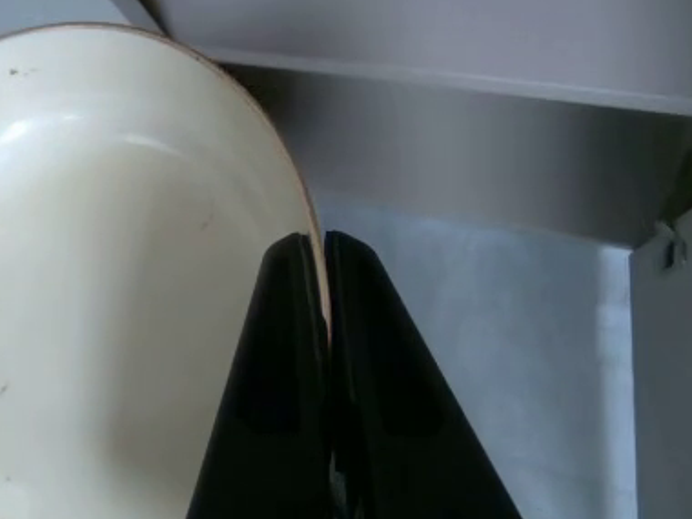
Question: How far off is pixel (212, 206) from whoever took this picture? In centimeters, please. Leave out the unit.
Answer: 14.2

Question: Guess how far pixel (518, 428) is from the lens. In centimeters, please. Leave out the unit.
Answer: 72.0

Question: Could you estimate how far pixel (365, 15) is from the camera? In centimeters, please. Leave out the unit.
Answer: 40.7

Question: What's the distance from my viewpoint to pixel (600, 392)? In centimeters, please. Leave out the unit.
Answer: 71.3

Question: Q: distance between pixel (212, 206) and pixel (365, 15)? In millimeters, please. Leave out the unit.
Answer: 309

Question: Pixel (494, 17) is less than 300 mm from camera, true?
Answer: no

